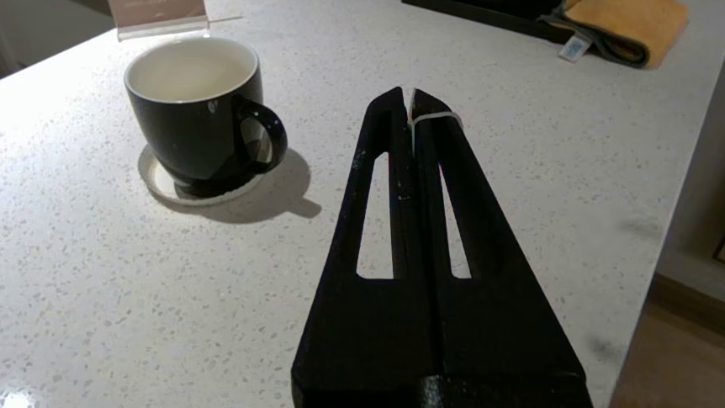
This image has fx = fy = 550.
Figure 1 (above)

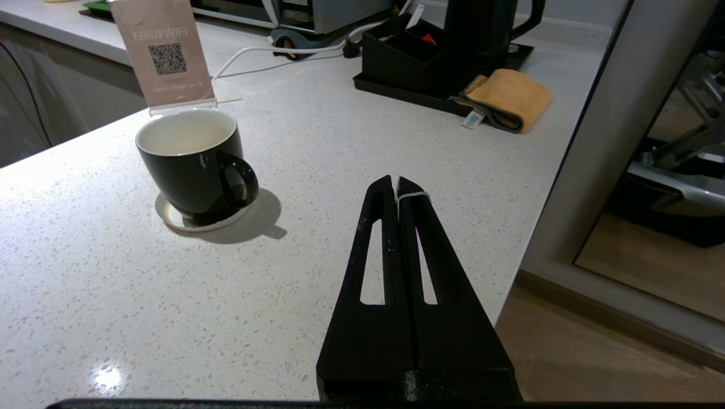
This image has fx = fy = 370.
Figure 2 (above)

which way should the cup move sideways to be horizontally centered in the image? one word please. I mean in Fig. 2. right
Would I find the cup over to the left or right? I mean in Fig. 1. left
